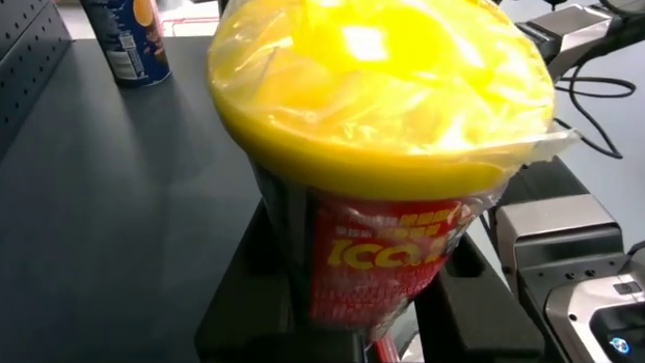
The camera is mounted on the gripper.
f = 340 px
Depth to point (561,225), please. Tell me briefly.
About 41.8 cm from the camera.
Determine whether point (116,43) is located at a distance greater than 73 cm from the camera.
No
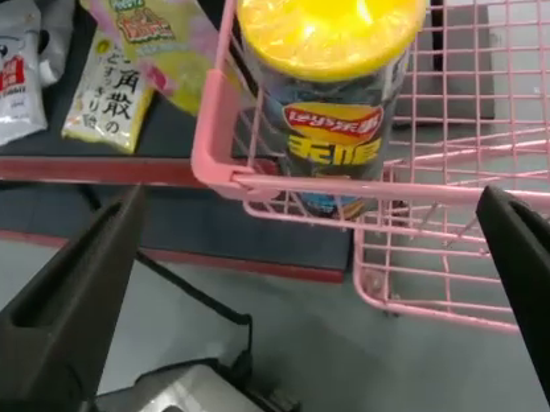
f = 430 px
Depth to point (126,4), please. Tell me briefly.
About 43.7 cm from the camera.
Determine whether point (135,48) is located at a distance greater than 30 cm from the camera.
Yes
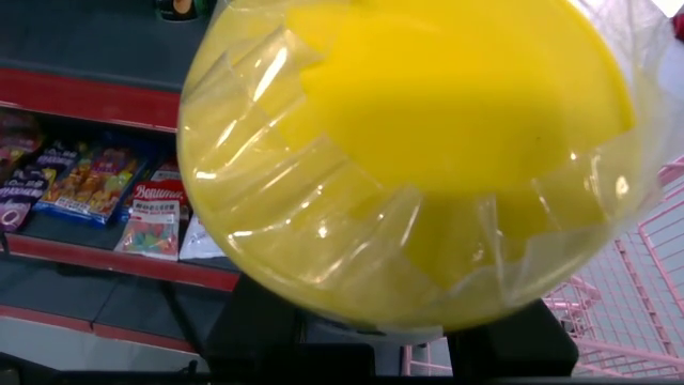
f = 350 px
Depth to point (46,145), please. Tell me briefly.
About 81.9 cm from the camera.
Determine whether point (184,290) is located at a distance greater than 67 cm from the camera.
Yes
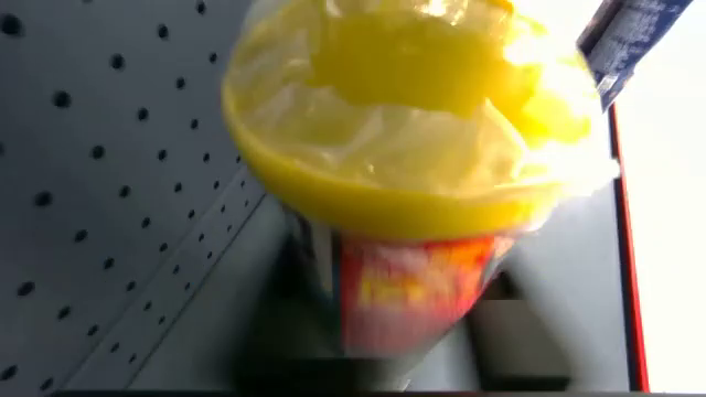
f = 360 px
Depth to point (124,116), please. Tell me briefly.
About 15.4 cm from the camera.
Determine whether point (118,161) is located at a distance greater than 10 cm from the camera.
Yes
